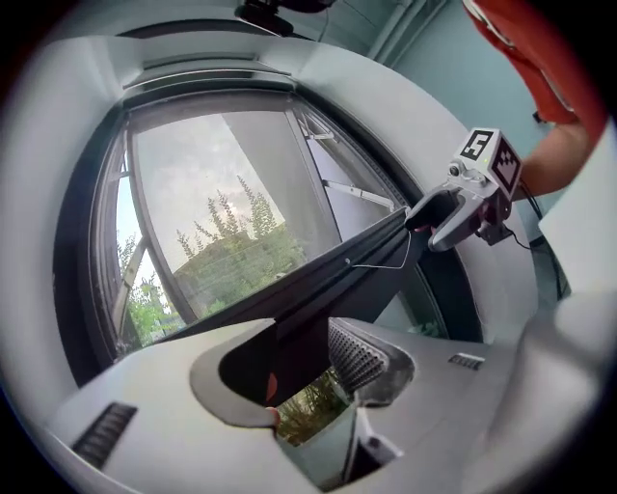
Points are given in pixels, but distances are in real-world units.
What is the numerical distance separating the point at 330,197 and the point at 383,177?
0.898ft

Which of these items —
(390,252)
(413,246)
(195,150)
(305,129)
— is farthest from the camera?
(305,129)

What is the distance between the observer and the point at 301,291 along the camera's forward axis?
17.0 centimetres

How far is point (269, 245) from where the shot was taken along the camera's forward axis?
0.535 meters

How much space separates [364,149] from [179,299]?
0.762 meters

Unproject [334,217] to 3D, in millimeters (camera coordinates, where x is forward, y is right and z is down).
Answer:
(643, 120, -132)

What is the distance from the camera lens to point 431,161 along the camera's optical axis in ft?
1.024

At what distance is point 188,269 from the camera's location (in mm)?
381

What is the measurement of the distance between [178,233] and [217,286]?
208 millimetres

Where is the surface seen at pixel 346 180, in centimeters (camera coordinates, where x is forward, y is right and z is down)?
(54.0, 15.6, -26.2)

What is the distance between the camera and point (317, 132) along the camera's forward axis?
519 millimetres

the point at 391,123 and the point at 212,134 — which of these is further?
the point at 212,134

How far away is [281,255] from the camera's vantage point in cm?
56.2

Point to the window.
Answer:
(223, 183)

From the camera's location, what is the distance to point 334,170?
0.560 m

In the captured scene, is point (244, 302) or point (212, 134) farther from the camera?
point (212, 134)

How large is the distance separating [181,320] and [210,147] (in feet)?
1.905

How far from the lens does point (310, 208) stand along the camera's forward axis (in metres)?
0.645
